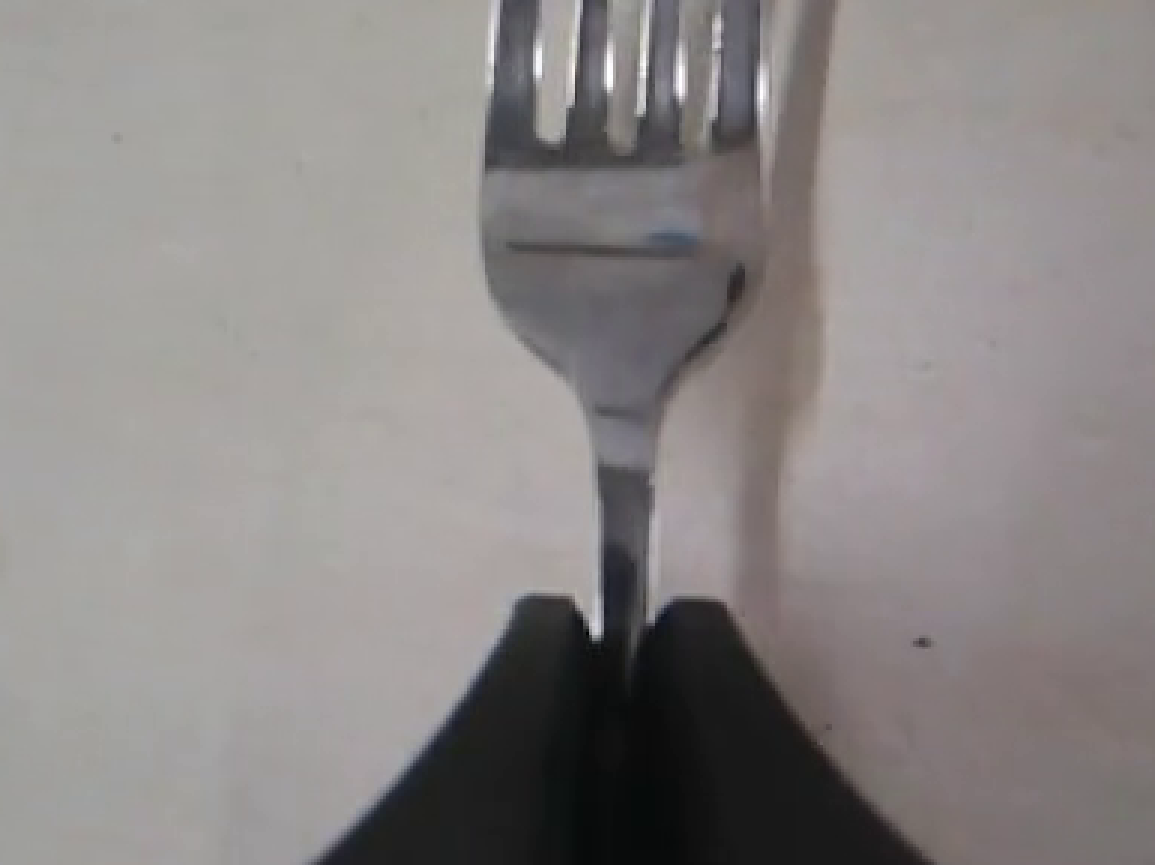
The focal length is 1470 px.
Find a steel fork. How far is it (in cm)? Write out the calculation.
Pixel: (620, 243)
Edge pixels: (486, 173), (761, 173)
Span in the image = 761 - 486 = 275 px
Physical span ~ 2.6 cm
Distance = focal length * physical span / span in the image = 1470 * 2.6 / 275 = 13.9 cm
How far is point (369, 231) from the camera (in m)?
0.174
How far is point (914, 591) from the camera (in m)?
0.148
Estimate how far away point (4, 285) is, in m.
0.188
